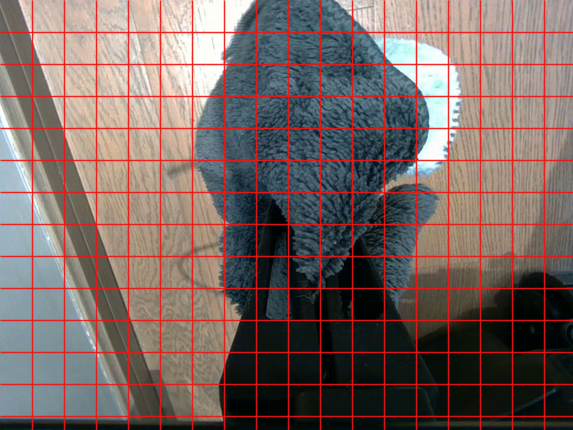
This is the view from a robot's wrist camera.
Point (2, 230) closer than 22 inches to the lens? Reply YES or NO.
YES
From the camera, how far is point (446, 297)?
roughly 21.9 inches
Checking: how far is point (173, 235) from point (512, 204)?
roughly 17.3 inches
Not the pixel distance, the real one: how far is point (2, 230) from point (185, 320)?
roughly 10.8 inches
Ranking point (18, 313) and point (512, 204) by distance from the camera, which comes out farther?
point (512, 204)
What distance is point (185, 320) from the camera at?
roughly 22.3 inches
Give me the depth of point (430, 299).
roughly 21.9 inches
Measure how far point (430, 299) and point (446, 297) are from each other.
roughly 0.9 inches
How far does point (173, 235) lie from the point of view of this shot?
roughly 20.3 inches
